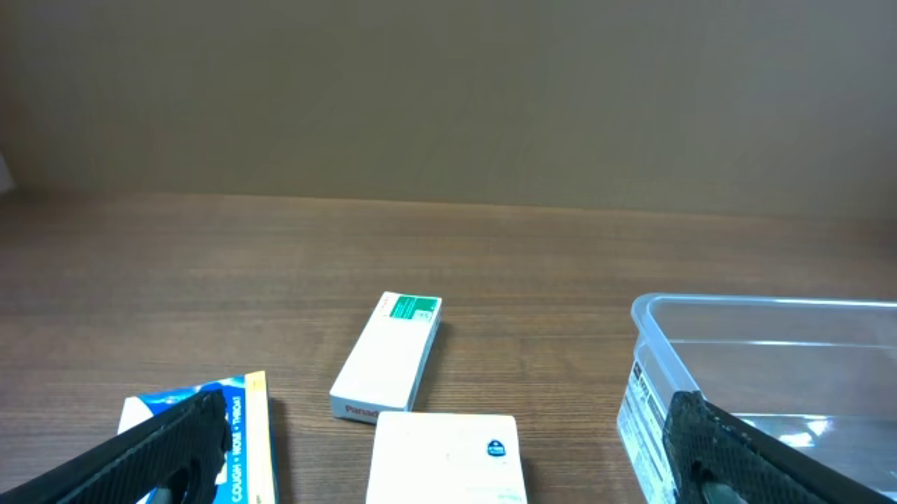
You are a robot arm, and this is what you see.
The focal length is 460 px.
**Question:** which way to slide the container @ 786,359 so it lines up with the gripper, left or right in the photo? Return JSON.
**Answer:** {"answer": "left"}

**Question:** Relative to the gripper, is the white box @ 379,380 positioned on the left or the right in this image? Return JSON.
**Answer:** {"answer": "left"}

